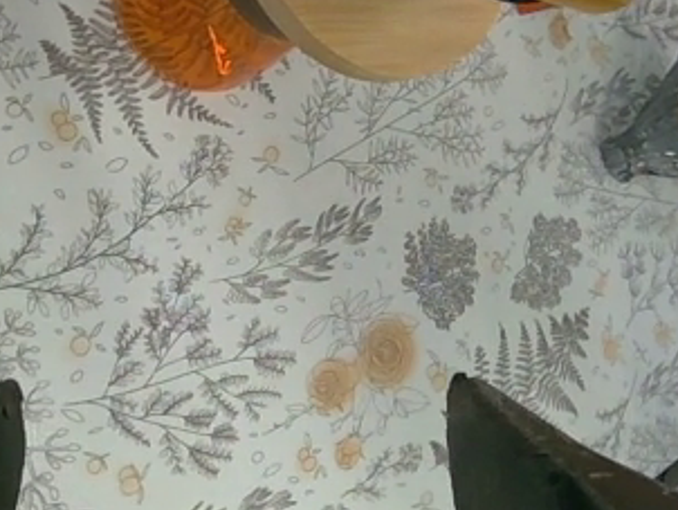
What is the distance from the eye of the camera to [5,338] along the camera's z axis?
0.36m

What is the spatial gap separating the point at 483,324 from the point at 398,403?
0.08 meters

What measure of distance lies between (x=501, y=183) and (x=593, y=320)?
4.81 inches

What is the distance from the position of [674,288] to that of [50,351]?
45.7cm

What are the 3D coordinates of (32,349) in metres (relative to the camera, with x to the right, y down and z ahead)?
(-0.132, 0.040, 0.365)

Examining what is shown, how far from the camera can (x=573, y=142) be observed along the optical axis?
581mm

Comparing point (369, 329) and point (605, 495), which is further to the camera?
point (369, 329)

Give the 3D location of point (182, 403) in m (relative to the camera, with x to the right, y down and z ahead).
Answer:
(-0.074, 0.070, 0.409)

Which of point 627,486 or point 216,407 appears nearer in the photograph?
point 627,486

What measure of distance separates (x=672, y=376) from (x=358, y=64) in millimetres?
448

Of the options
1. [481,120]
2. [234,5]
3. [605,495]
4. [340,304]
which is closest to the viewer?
[605,495]

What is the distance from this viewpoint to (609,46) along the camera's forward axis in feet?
1.98

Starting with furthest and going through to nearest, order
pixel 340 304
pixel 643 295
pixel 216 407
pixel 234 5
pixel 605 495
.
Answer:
1. pixel 643 295
2. pixel 340 304
3. pixel 216 407
4. pixel 234 5
5. pixel 605 495

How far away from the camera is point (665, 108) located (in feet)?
1.89

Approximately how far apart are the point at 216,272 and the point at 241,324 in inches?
1.14

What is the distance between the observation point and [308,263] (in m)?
0.46

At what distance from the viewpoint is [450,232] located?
1.691 ft

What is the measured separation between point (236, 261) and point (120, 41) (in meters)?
0.12

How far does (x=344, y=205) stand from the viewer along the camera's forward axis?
46.9 centimetres

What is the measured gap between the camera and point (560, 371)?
22.60 inches

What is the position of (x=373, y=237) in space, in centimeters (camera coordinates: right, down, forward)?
(1.8, -0.9, 48.1)

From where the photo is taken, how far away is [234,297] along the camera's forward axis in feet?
1.40

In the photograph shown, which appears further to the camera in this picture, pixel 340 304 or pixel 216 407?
pixel 340 304
